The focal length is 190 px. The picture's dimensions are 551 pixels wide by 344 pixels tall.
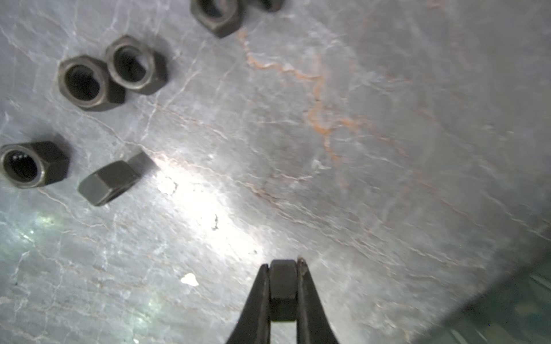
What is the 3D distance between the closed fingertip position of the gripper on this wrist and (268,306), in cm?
2.1

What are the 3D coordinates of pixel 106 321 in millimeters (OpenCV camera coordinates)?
(-113, 94, 127)

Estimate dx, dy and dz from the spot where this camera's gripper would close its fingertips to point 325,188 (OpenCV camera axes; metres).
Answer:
(0.023, -0.039, 0.024)

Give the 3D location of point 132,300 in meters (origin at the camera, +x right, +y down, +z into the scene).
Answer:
(-0.095, 0.080, 0.125)

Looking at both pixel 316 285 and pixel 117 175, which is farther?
pixel 316 285

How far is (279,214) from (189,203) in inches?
2.11

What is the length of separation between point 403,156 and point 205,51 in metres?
0.12

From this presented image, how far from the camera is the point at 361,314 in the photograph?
0.14 m

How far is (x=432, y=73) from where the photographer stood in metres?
0.11

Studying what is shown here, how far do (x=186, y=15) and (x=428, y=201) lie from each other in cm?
17.1

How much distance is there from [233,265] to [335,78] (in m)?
0.12

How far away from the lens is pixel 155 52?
90 millimetres

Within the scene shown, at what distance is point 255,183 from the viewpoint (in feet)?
0.38

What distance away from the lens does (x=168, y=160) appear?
0.11m

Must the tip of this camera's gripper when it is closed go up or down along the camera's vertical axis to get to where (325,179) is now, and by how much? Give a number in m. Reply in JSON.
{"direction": "up", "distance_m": 0.044}

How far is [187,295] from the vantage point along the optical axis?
127 mm

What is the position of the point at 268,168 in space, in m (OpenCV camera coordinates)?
(-0.006, 0.000, 0.113)

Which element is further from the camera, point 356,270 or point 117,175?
point 356,270

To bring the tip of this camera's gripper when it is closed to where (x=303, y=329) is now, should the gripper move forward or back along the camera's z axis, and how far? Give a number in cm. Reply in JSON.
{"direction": "back", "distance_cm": 3.3}

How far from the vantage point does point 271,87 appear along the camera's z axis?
104mm

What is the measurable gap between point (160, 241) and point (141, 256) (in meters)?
0.01

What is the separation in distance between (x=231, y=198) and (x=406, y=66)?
12.1 cm

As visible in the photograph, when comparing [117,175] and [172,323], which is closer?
[117,175]

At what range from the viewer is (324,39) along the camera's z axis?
0.10 meters

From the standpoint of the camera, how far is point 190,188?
112 mm
